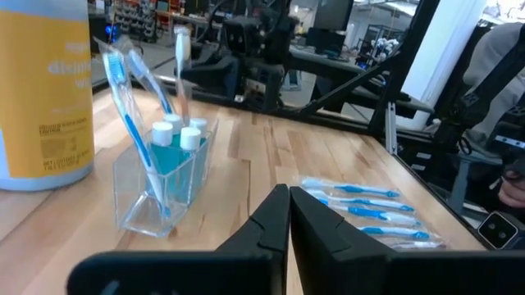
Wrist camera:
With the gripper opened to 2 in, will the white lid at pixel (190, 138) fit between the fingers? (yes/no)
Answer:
yes
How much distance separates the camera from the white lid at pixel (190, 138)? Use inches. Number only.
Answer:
12.2
